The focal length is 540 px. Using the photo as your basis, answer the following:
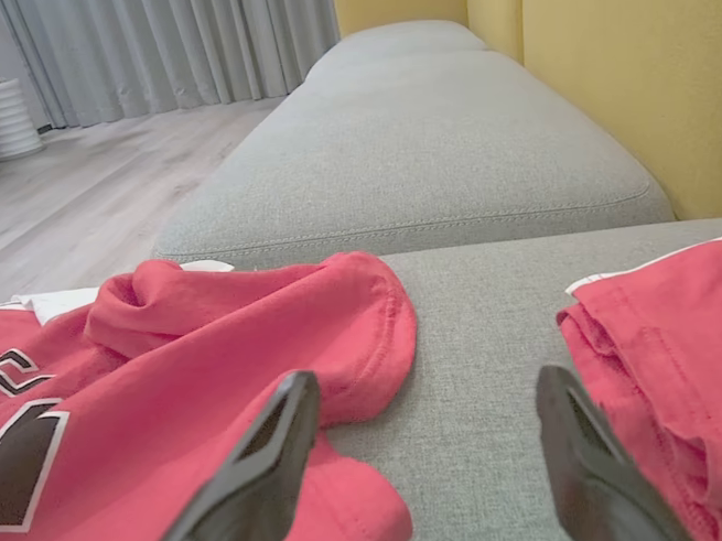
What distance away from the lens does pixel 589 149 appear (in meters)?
0.59

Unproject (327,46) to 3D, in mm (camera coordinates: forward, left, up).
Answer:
(3484, 184, 1330)

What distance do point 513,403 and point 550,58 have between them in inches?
42.33

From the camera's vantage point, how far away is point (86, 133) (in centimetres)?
345.8

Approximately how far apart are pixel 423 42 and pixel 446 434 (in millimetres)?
1691

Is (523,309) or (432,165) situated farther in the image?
(432,165)

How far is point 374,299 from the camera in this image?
0.897 ft

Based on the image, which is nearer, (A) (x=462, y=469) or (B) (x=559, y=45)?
(A) (x=462, y=469)

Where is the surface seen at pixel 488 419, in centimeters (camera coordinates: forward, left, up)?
(20.1, -4.9, -5.7)

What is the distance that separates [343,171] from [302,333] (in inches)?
15.24

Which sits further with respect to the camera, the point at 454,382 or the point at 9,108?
the point at 9,108

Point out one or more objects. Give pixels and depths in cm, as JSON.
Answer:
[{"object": "jersey", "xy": [45, 430], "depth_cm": 19.4}]

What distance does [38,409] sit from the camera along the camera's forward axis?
0.679 ft

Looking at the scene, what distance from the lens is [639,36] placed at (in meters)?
0.63

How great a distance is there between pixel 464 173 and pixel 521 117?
0.20m

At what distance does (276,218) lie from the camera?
564mm

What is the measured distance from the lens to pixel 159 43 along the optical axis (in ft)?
11.64

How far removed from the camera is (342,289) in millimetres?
267
